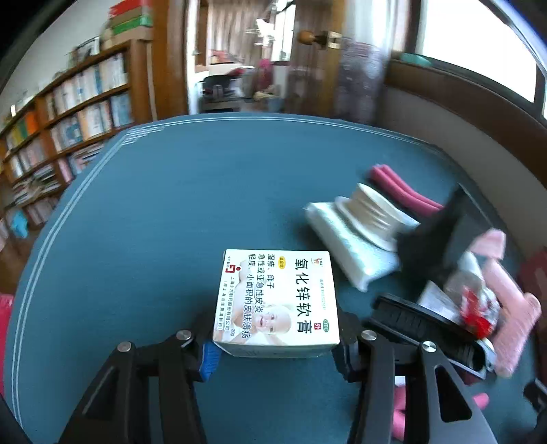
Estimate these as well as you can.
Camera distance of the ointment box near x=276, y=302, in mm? 84mm
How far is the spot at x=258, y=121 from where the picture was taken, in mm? 330mm
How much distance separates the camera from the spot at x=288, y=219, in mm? 180mm
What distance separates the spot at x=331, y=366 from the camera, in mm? 104mm
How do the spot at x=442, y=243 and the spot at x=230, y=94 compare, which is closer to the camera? The spot at x=442, y=243
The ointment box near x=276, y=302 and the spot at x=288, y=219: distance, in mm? 106mm
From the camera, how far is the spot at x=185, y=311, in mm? 119mm
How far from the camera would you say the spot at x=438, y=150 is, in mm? 384mm
